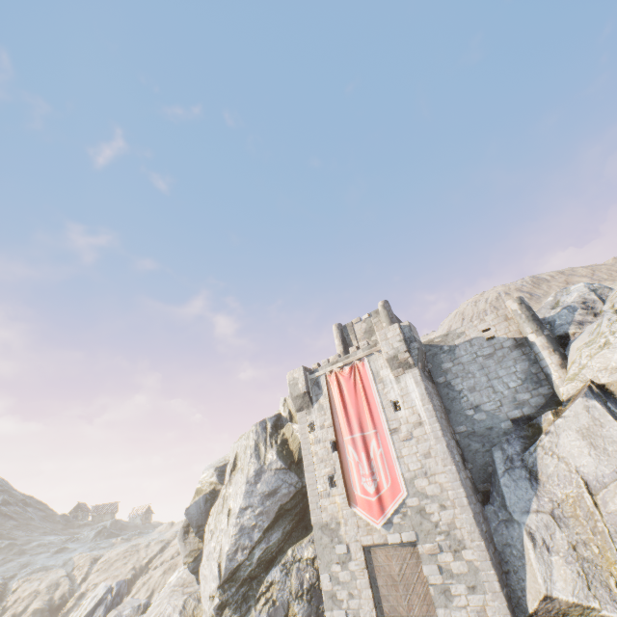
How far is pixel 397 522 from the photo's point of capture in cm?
1566

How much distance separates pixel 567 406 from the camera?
15.1 meters

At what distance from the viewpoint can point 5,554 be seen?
57.7 metres

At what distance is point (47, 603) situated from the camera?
3934cm

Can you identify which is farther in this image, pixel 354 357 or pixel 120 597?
pixel 120 597

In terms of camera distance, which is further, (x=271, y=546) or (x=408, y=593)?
(x=271, y=546)

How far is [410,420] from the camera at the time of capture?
56.0ft

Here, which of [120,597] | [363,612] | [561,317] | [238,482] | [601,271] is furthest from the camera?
[601,271]

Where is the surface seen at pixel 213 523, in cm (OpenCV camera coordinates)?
(-737, 1672, 2394)

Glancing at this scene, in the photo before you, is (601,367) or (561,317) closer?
(601,367)

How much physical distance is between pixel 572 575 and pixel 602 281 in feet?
255

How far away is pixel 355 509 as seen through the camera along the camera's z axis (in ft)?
55.7

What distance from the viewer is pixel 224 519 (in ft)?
74.5

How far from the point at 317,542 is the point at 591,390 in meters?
16.0

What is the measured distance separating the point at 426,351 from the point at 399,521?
33.0 ft

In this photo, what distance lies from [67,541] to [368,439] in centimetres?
8624

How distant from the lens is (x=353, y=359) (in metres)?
20.4

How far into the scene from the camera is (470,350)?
1930cm

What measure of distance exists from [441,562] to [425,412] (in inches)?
257

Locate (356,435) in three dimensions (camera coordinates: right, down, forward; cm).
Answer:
(284, 754, 1834)

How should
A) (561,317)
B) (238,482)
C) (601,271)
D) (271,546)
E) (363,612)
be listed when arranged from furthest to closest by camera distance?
(601,271) > (238,482) > (271,546) > (561,317) > (363,612)

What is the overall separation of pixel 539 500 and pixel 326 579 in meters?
11.5

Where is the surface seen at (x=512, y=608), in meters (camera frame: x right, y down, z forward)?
(8.30, 12.23, 12.56)
